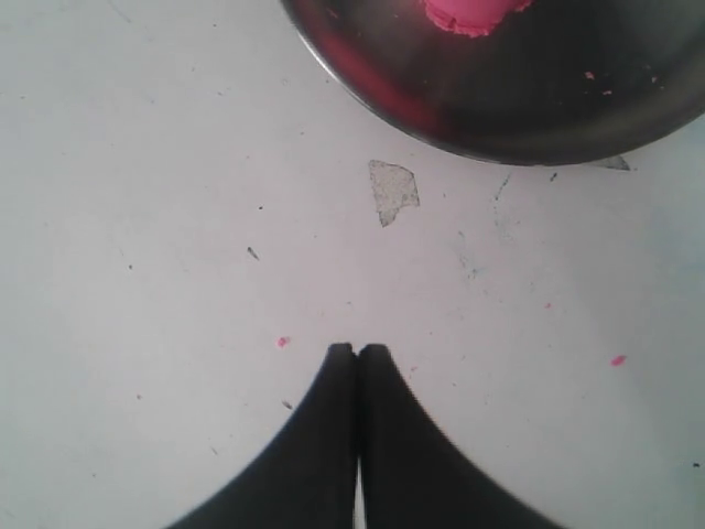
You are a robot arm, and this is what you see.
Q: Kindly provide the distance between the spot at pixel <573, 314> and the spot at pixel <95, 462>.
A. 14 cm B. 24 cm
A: B
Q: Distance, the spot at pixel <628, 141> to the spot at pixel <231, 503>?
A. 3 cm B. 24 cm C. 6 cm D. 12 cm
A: B
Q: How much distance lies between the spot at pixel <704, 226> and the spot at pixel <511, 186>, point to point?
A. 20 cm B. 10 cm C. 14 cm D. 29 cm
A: B
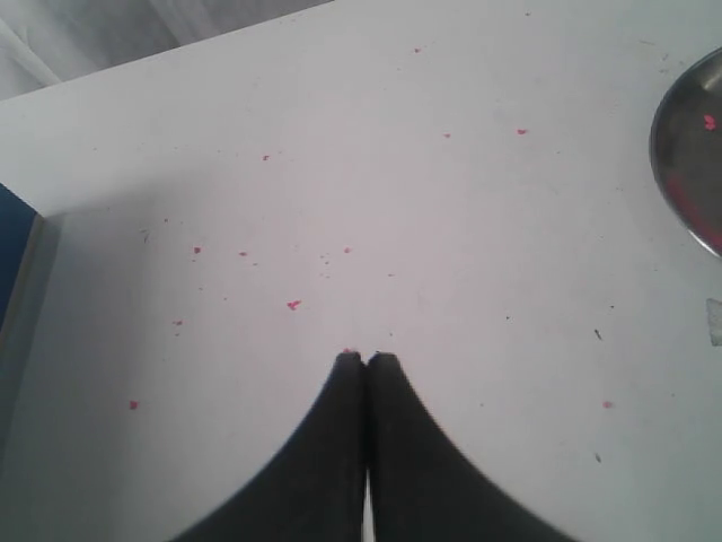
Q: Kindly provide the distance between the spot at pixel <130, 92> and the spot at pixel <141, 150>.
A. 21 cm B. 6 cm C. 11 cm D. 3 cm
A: C
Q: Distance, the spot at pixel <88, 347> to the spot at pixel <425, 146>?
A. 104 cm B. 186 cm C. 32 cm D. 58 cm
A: C
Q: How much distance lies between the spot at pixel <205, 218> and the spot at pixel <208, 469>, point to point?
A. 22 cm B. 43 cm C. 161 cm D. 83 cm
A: A
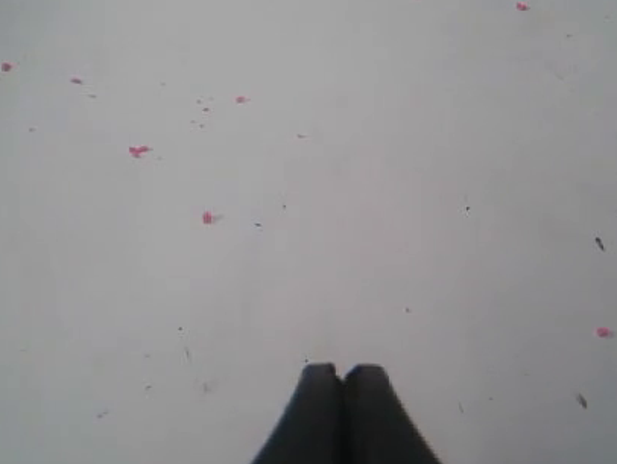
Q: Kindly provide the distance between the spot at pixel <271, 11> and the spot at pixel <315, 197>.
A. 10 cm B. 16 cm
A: B
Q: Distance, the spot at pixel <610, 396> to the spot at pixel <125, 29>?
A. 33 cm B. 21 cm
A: A
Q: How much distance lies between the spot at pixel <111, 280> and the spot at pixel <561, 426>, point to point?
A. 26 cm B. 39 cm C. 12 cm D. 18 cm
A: D
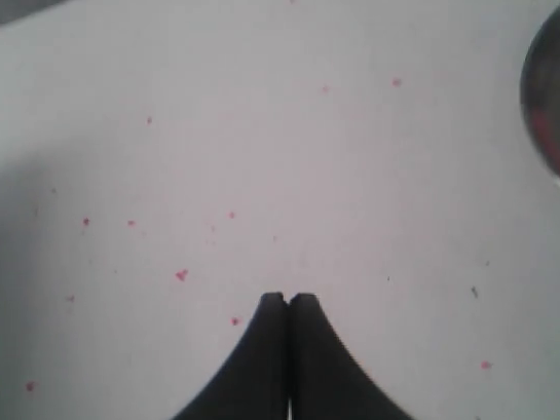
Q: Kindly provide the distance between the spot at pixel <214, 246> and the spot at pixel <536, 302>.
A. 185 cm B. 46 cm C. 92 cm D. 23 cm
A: D
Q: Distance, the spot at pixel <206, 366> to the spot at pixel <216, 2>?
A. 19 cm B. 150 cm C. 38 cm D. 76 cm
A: C
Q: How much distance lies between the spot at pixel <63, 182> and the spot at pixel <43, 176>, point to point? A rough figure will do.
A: 3 cm
